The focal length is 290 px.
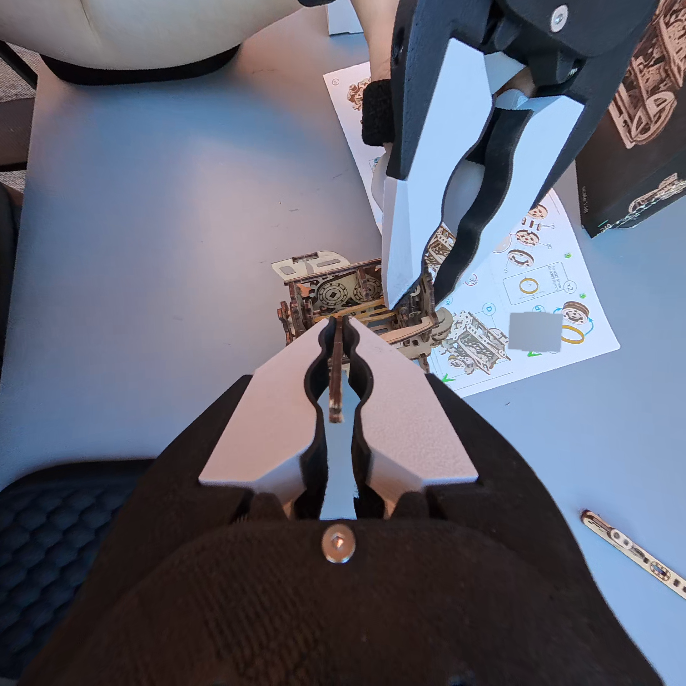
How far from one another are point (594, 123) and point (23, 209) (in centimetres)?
40.4

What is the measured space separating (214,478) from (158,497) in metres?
0.011

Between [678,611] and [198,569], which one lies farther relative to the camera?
[678,611]

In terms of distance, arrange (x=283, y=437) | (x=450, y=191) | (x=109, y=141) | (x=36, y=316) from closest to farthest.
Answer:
(x=283, y=437) < (x=450, y=191) < (x=36, y=316) < (x=109, y=141)

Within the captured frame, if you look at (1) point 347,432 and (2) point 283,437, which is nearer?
(2) point 283,437

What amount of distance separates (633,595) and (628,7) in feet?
1.012

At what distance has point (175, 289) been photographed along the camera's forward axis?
23.4cm

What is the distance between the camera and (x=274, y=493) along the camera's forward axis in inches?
2.61

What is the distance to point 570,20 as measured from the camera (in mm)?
93

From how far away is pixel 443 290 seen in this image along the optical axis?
0.158m

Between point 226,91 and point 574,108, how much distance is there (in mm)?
282

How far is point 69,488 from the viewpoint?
0.193 meters

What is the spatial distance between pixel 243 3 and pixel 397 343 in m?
0.261

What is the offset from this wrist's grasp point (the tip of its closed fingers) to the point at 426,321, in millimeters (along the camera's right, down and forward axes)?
(48, 1, 5)

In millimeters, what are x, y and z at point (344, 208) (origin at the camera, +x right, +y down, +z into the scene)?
(2, -112, 240)

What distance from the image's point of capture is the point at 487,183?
0.135 m

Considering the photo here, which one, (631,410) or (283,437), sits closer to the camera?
(283,437)

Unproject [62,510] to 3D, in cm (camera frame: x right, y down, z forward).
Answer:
(-18.7, 11.2, 19.1)

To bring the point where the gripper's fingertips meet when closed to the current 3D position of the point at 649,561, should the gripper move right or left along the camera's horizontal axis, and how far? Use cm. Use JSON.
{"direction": "right", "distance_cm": 20.2}

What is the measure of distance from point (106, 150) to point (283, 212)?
0.567ft

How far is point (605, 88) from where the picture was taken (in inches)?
4.45

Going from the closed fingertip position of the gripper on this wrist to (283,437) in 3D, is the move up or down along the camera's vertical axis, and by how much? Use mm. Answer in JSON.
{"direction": "down", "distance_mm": 37}

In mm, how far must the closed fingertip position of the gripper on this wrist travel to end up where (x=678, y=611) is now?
291

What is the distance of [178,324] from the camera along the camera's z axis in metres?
0.229

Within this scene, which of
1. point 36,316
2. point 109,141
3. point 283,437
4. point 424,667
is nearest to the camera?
point 424,667

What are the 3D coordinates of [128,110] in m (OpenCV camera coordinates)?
(-0.195, -0.211, 0.262)

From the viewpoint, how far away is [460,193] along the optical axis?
0.152 metres
